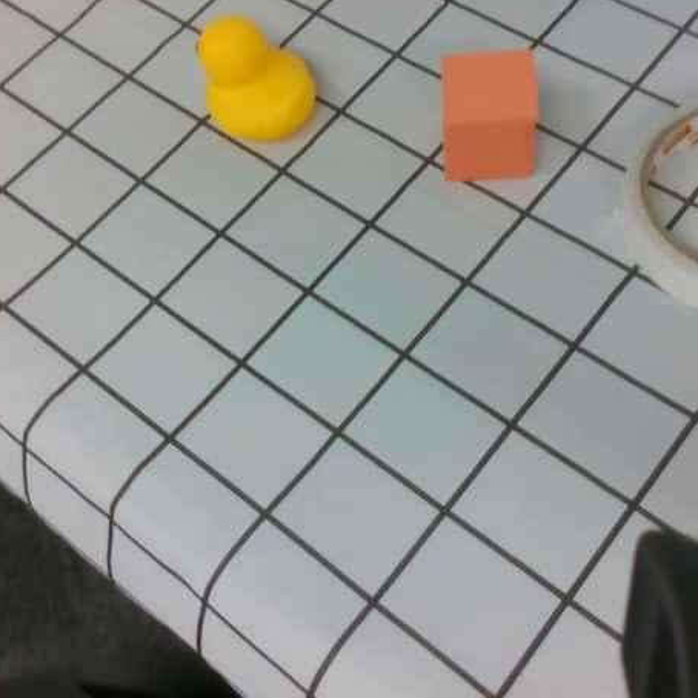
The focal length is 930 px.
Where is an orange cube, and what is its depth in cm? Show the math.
Pixel: (488, 86)
Opposite edges: (488, 52), (492, 177)
Apparent size = √((492 - 488)² + (177 - 52)²) = 125 px
Physical size ≈ 4.8 cm
Depth = focal length × physical size / apparent size = 930 × 4.8 / 125 = 35.7 cm
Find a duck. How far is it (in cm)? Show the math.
Pixel: (262, 86)
Opposite edges: (197, 44), (302, 124)
Apparent size = √((302 - 197)² + (124 - 44)²) = 132 px
Physical size ≈ 5.5 cm
Depth = focal length × physical size / apparent size = 930 × 5.5 / 132 = 38.8 cm
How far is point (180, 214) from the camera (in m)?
0.396
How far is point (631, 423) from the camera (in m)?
0.328
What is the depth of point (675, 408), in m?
0.328
